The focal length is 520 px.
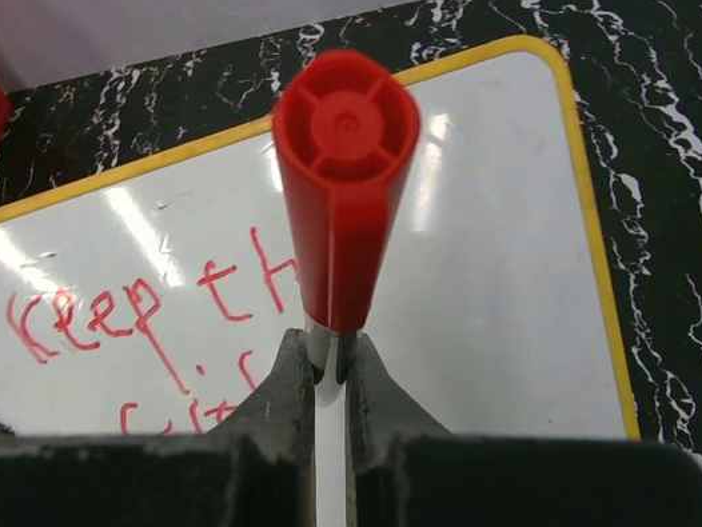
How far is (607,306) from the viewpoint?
228 millimetres

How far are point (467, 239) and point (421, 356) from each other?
55 millimetres

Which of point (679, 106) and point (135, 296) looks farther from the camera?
point (679, 106)

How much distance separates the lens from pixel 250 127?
0.208m

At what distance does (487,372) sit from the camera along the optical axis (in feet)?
0.762

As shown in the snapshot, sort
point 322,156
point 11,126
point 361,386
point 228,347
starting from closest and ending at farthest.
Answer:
point 322,156 < point 361,386 < point 228,347 < point 11,126

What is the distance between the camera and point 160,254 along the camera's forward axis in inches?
8.53

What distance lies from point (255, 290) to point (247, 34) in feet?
1.410

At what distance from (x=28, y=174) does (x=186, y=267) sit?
1.283 ft

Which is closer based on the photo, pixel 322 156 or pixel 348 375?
pixel 322 156

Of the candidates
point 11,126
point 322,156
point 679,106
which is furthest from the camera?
point 11,126

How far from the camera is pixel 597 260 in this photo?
0.733 ft

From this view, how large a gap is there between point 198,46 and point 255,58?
0.077 m

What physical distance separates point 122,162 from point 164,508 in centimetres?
51.4

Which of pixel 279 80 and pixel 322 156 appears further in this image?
pixel 279 80

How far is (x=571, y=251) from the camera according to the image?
222mm

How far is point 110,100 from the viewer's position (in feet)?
1.802

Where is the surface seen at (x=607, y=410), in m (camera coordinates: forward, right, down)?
(0.239, 0.118, 0.067)

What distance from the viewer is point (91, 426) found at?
0.231m

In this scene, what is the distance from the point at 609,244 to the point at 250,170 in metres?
0.251

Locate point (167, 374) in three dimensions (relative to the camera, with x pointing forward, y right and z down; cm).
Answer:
(22.7, -8.1, 4.9)

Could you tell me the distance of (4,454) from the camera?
3.3cm

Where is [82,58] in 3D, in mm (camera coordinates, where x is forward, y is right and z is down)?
(568, -295, -225)
